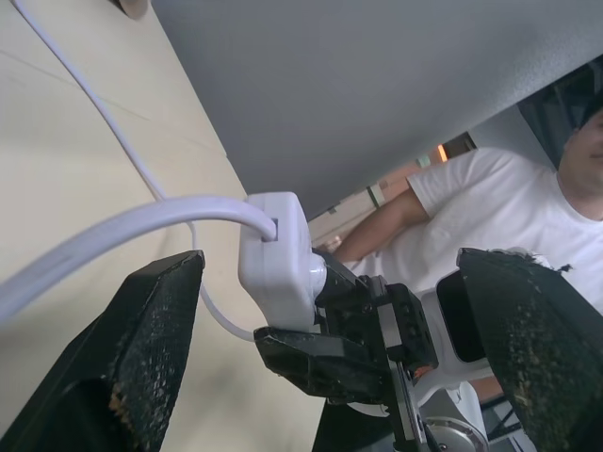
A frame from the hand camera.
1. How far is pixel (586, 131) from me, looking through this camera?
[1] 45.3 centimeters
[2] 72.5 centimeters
[2]
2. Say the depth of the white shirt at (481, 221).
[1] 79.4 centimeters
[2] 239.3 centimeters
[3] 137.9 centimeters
[1]
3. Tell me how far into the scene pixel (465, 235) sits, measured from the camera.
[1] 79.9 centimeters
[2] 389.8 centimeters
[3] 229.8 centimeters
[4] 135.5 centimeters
[1]
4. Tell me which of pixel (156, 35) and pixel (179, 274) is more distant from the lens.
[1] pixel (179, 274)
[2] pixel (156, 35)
[2]
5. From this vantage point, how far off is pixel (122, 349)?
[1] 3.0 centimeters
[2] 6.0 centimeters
[2]
